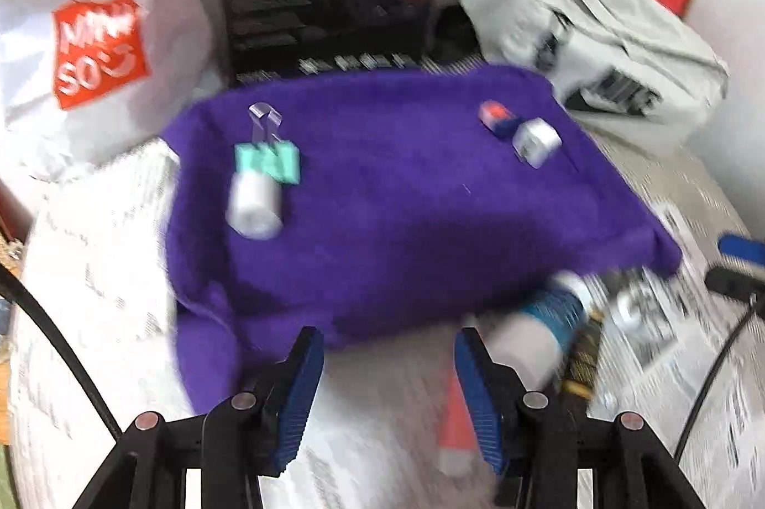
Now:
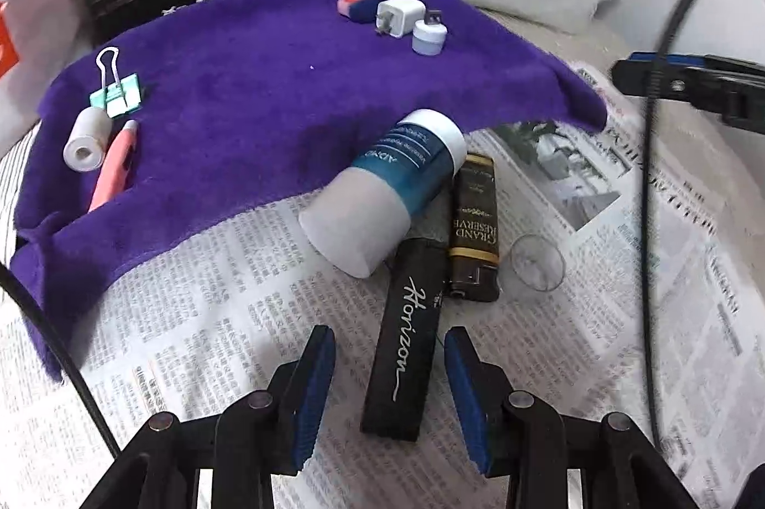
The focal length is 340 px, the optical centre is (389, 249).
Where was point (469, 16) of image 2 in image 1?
[590, 152]
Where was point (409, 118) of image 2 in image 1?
[559, 281]
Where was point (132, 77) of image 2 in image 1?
[289, 144]
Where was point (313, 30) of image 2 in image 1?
[459, 137]
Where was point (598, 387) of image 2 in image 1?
hidden
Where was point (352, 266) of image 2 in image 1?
hidden
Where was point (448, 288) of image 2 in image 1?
hidden
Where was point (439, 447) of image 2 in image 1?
out of view
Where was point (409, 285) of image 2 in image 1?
hidden
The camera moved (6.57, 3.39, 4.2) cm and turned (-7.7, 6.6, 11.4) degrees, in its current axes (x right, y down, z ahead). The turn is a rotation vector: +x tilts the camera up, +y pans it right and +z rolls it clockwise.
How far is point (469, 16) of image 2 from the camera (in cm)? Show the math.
Match in image 1: (590, 152)
Lens distortion: too large to triangulate
Depth ≈ 21.4 cm
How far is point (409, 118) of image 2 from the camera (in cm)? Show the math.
Match in image 1: (559, 281)
Lens distortion: too large to triangulate
Depth ≈ 14.1 cm
